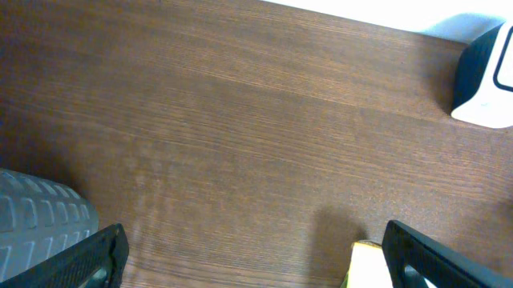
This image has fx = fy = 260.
Input: Figure out the distance from the fingertips to the grey basket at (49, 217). Measure in m.
Output: About 0.226 m.
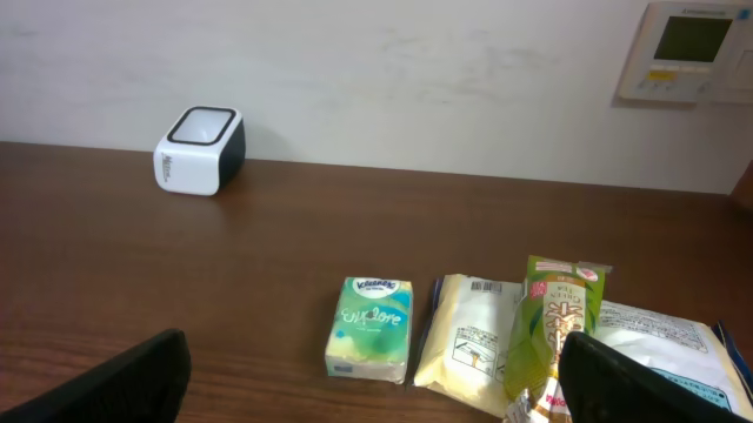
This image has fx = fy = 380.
Input: Figure out the distance from the fingertips to the teal packet. Measure in m.
Output: About 0.167 m.
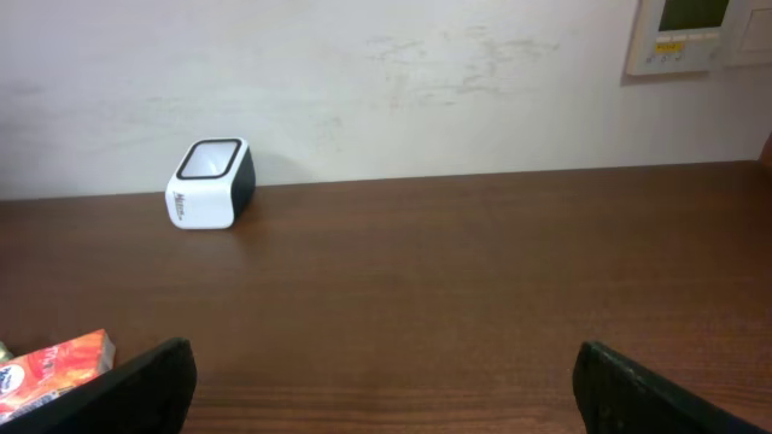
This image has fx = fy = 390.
Input: Figure out the distance from the fingertips to the orange snack packet. Measure in m.
Output: About 0.323 m.
